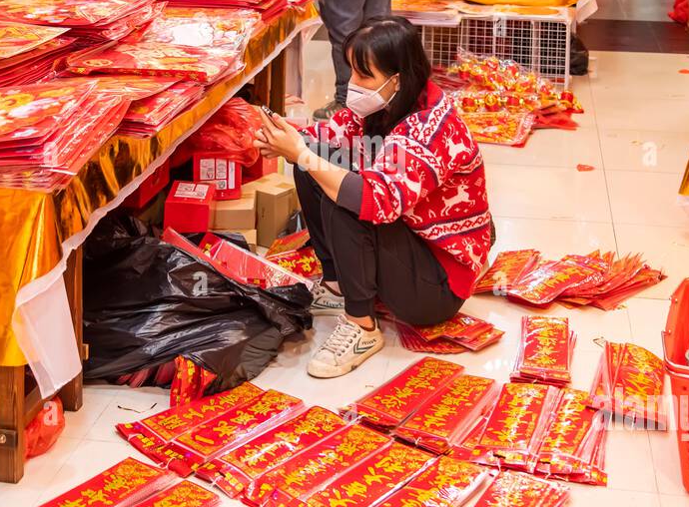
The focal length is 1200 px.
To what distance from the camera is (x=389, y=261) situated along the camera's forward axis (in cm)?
319

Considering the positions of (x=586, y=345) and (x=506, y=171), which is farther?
(x=506, y=171)

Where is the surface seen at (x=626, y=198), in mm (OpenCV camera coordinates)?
(1116, -219, 4715)

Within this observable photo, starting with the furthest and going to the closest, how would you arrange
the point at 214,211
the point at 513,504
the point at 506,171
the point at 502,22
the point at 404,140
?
the point at 502,22, the point at 506,171, the point at 214,211, the point at 404,140, the point at 513,504

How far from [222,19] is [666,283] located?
1.65 meters

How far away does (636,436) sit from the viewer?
2808mm

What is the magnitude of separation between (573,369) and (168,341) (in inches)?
41.7

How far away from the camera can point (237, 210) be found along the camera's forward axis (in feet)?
12.9

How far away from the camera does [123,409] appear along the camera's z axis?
2.90 metres

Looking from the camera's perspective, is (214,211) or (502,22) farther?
(502,22)

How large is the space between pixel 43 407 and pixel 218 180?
4.82ft

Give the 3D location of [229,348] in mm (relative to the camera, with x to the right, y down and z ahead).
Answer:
(-288, 238, 3001)

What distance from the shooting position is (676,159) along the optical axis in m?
5.31

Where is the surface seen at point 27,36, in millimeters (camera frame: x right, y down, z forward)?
(-775, -531, 2908)

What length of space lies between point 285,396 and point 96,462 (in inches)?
20.0

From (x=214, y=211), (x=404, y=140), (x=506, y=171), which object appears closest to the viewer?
(x=404, y=140)

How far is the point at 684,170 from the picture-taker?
192 inches

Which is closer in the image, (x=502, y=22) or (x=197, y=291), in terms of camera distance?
(x=197, y=291)

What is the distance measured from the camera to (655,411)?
286 cm

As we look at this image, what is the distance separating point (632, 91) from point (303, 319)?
13.1ft

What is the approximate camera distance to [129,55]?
3243 mm

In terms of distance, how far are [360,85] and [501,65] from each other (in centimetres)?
339

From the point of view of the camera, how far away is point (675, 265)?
396cm
